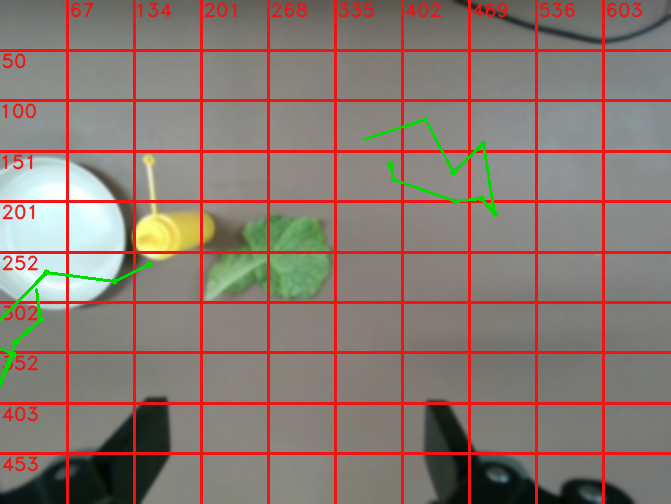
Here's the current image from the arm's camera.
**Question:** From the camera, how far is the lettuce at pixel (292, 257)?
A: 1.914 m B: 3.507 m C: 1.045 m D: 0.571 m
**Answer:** D

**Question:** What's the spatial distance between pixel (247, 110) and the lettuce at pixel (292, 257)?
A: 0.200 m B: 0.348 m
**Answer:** A

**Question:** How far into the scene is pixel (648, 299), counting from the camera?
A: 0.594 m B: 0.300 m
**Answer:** A

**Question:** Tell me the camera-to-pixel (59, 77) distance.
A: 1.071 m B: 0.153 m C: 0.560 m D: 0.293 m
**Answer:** C

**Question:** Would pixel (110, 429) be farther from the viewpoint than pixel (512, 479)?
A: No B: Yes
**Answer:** B

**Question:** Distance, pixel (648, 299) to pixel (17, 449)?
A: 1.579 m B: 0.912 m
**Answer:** B

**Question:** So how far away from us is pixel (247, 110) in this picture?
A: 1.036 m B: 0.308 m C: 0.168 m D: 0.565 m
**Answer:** D

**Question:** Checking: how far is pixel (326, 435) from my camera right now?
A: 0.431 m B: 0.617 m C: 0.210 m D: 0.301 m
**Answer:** B

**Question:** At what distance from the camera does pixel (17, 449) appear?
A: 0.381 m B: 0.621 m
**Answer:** B

